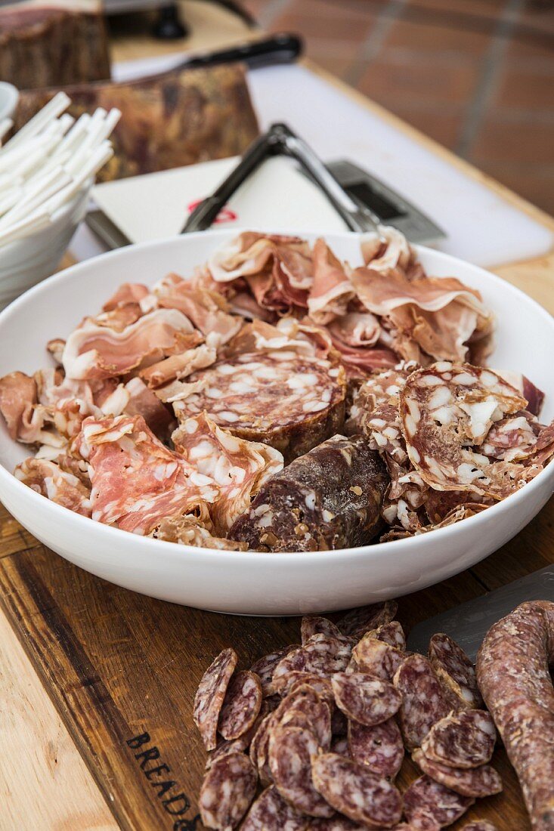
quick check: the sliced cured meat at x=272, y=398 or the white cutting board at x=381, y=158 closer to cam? The sliced cured meat.
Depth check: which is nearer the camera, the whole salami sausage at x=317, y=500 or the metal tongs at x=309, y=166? The whole salami sausage.
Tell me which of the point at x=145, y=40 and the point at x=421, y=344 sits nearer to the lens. The point at x=421, y=344.
